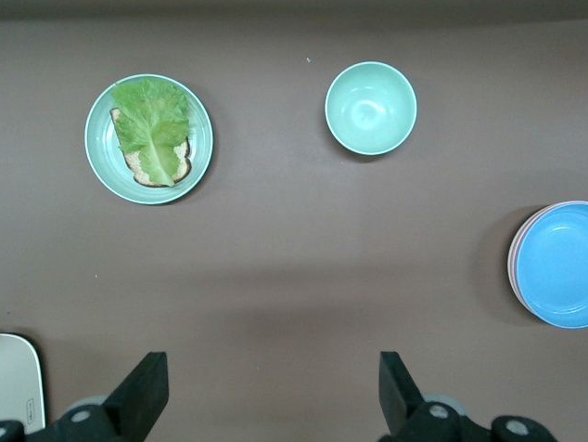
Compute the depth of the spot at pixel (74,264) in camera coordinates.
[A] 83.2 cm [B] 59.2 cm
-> [B] 59.2 cm
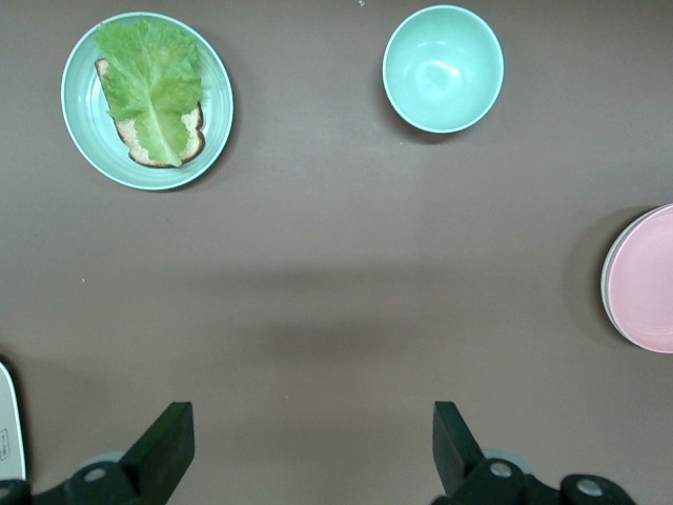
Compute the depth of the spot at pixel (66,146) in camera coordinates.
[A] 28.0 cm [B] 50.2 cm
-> [B] 50.2 cm
